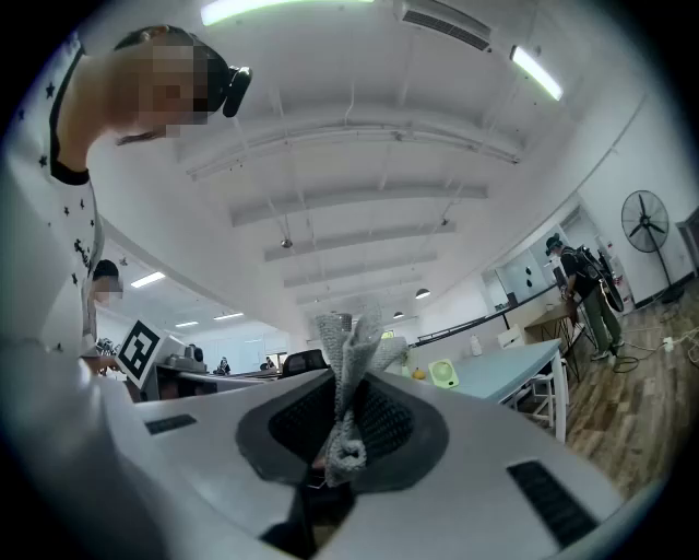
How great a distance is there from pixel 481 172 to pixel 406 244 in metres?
2.705

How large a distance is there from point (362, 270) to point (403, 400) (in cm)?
521.2

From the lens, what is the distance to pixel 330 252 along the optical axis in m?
4.250

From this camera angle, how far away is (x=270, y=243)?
3.407 meters

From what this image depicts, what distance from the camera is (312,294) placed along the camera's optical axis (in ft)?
18.982

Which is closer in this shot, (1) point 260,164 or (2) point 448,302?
(1) point 260,164

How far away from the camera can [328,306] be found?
6.283 m

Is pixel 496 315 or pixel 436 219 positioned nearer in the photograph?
pixel 496 315

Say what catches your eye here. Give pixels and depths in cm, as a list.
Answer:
- cloth [352, 362]: 8.5 cm

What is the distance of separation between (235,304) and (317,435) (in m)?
3.301

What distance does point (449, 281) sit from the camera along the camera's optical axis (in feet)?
16.755

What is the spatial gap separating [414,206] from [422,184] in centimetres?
57.2

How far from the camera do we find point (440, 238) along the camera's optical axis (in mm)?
4634

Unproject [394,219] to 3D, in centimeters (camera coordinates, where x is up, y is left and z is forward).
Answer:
(159.1, -110.1, 374.4)

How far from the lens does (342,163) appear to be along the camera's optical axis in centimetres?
217.8

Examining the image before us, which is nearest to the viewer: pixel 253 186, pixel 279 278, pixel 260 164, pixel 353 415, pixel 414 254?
pixel 353 415

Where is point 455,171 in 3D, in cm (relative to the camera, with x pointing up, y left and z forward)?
(226.2, -211.8, 254.2)

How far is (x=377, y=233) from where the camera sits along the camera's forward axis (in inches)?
161.61
